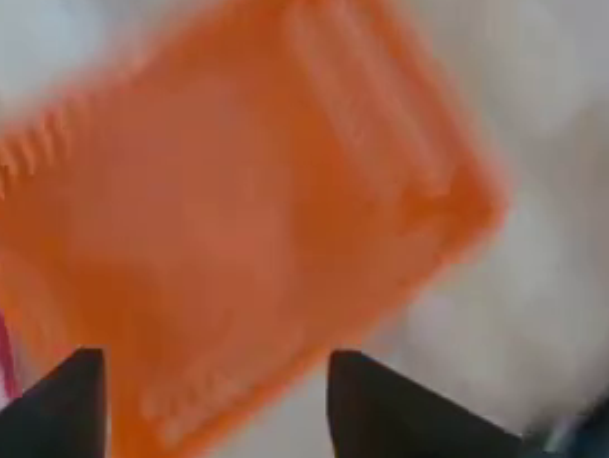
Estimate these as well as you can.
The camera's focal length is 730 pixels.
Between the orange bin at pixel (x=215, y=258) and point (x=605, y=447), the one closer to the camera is the orange bin at pixel (x=215, y=258).
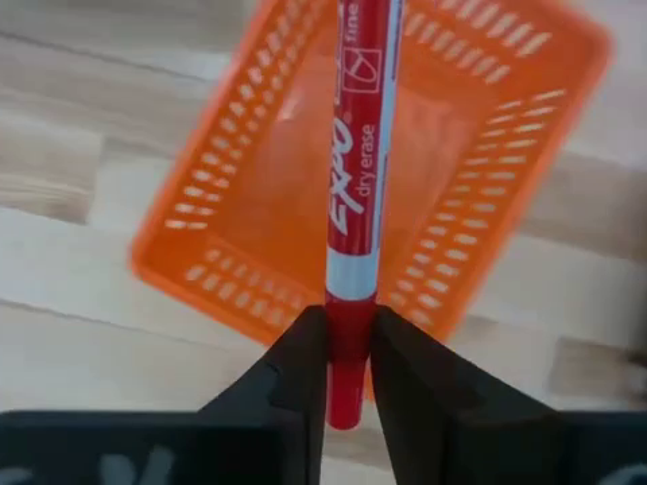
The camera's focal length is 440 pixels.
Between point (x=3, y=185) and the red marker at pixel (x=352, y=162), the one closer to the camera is the red marker at pixel (x=352, y=162).
